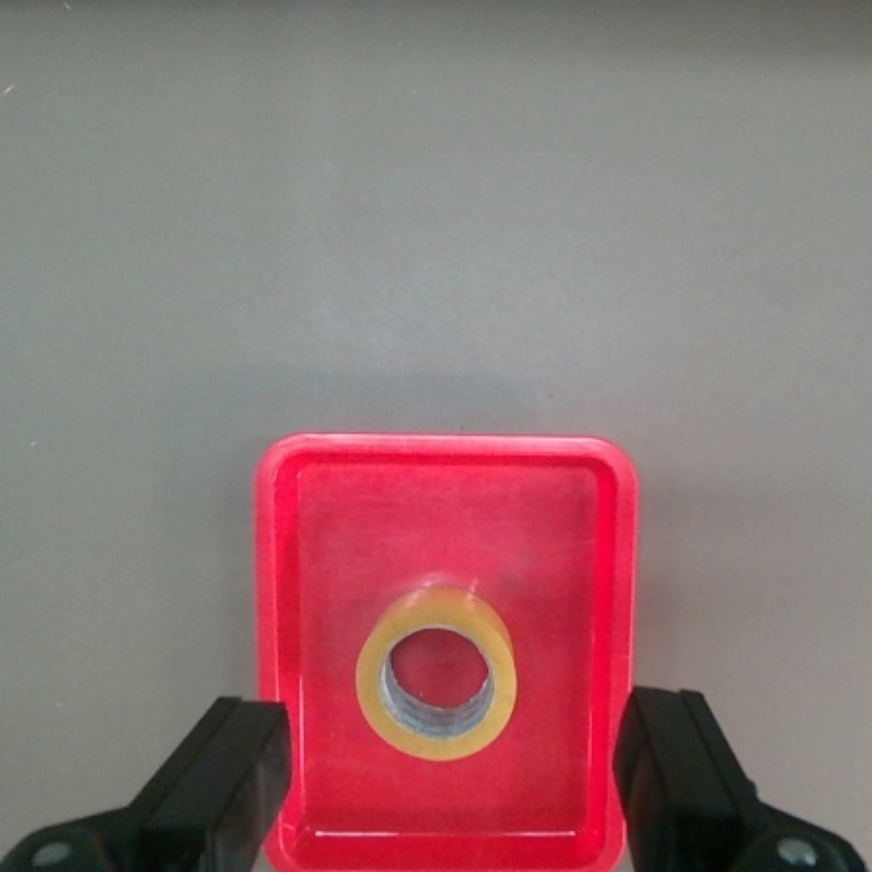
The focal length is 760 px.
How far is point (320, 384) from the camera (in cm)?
54.2
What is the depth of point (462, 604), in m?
0.524
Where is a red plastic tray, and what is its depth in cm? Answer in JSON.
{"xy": [522, 524], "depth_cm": 55.4}
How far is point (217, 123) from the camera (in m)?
0.523
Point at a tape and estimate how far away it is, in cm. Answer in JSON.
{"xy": [431, 730], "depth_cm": 52.8}
